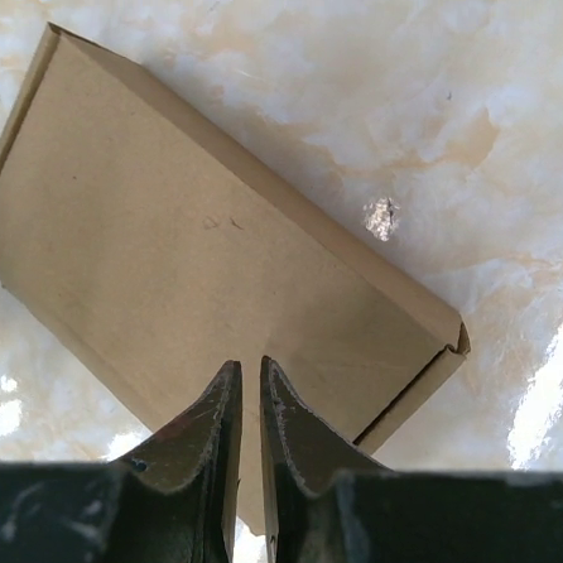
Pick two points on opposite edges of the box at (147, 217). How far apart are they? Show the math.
Real size ≈ 18.2 cm
Edge pixels: (21, 94), (379, 444)
Size in the image = √((379 − 21)² + (444 − 94)²) = 501 px
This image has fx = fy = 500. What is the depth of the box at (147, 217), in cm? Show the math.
Distance from the camera = focal length × real size ÷ size in the image = 500 × 18.2 ÷ 501 = 18.2 cm
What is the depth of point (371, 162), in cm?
19.4
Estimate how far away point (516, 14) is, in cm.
16.9
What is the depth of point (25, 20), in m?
0.244
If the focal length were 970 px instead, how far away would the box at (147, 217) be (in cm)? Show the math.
Distance from the camera = focal length × real size ÷ size in the image = 970 × 18.2 ÷ 501 = 35.2 cm
